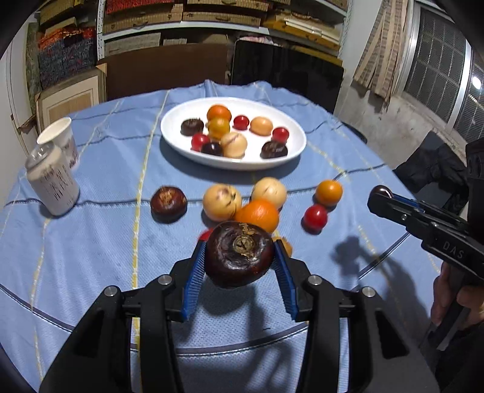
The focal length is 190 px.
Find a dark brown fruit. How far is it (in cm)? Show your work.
Position in the image: (239, 251)
Opposite edges: (205, 251), (272, 260)
Apparent size = √((272 - 205)² + (260 - 251)²) = 68 px
Physical size ≈ 4.1 cm
Distance from the camera = focal length · physical size / apparent size = 190 · 4.1 / 68 = 11.5 cm
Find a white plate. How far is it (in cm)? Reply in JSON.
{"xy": [197, 108], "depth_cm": 35.5}
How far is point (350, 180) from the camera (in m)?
0.30
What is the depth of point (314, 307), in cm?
6.1
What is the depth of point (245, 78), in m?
1.07
